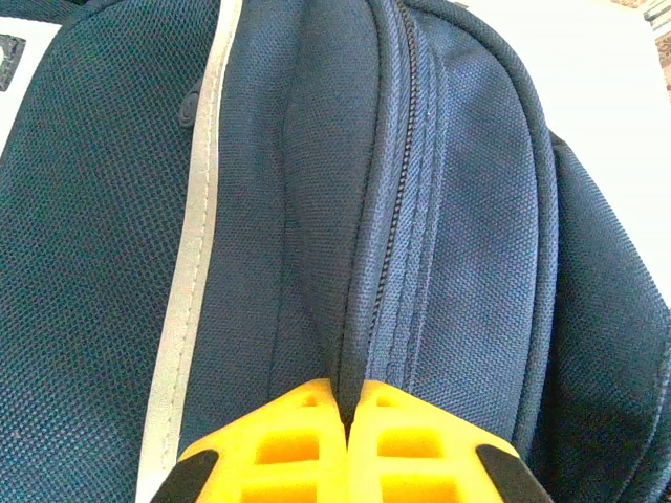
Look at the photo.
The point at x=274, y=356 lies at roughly 11.2 centimetres from the camera.
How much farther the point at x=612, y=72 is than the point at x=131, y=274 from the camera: 46.4 centimetres.
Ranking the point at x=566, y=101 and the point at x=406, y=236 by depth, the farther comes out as the point at x=566, y=101.
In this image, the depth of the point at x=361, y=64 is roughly 9.8 centimetres.
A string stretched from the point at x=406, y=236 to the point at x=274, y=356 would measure 5.1 centimetres.
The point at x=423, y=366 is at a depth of 9.9 centimetres.
